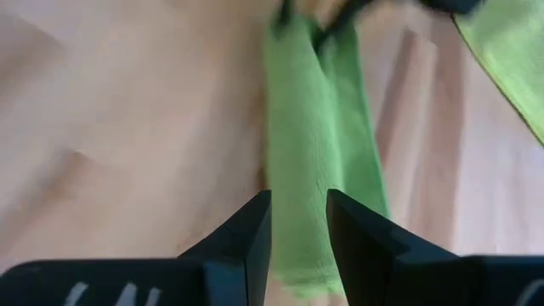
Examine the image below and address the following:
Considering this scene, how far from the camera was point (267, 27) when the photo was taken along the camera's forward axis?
0.232m

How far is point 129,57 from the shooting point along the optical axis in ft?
0.611

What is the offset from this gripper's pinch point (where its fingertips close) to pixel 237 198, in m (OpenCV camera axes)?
(-0.035, 0.010, 0.067)

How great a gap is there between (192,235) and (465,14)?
0.840ft

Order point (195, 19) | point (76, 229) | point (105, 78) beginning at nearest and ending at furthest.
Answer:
point (76, 229), point (105, 78), point (195, 19)

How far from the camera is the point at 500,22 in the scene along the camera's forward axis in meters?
0.321

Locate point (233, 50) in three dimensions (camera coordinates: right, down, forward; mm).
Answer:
(-34, -81, 214)

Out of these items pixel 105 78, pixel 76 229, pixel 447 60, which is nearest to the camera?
pixel 76 229

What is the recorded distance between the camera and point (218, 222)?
0.167 m

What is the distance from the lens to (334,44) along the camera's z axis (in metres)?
0.239

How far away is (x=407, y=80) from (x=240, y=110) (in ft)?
0.561

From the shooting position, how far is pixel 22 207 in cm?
14.0

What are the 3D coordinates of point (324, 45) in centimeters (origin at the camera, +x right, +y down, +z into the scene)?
(3.8, -8.6, 21.8)

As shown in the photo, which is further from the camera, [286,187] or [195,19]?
[195,19]

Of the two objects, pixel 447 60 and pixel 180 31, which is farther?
pixel 447 60

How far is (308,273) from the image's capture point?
0.138 metres

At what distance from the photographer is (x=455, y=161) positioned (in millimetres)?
247

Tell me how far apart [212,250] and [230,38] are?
0.194 metres

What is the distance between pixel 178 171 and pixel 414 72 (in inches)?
9.49

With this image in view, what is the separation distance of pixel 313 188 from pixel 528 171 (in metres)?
0.261

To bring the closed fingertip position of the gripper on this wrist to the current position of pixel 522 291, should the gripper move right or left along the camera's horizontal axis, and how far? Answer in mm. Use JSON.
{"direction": "right", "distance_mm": 23}

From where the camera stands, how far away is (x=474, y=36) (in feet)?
1.053

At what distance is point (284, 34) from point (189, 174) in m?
0.129

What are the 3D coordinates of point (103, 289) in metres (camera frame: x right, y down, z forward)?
(-0.023, 0.018, 0.036)

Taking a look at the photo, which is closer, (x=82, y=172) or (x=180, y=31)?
(x=82, y=172)

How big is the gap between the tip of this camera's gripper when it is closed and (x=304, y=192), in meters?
0.048

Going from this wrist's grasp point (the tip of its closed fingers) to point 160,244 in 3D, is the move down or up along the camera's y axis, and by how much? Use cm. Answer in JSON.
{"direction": "down", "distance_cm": 3.2}
